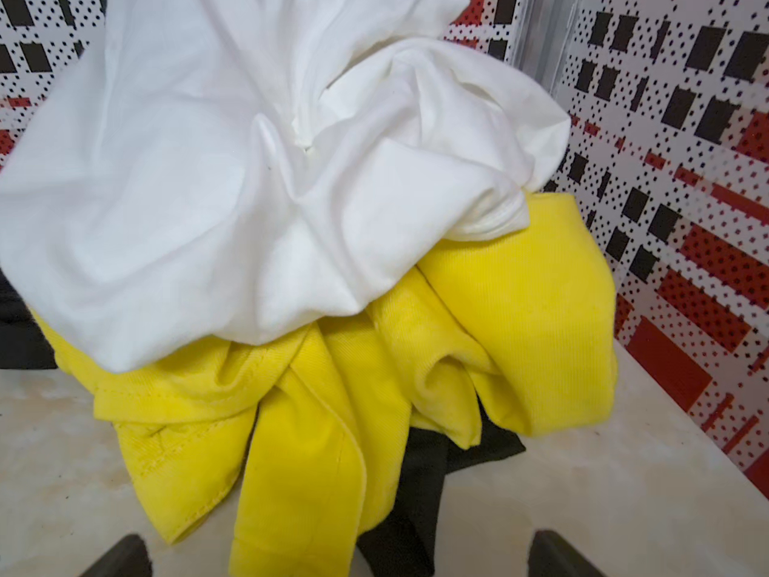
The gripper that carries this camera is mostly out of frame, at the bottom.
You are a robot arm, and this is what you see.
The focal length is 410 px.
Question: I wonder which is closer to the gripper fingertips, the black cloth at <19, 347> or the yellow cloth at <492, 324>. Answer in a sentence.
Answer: Relative to the fingertips, the closer of the black cloth at <19, 347> and the yellow cloth at <492, 324> is the yellow cloth.

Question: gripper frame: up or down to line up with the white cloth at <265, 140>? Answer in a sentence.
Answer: To aim directly at the white cloth at <265, 140>, the end effector must shift, in its own frame, up.

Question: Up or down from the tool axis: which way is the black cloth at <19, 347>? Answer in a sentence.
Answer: In the gripper frame, pointing straight at the black cloth at <19, 347> requires the gripper to move down.

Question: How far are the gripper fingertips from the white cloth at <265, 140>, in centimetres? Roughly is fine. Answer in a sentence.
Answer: The separation between the fingertips and the white cloth at <265, 140> measures 13 centimetres.

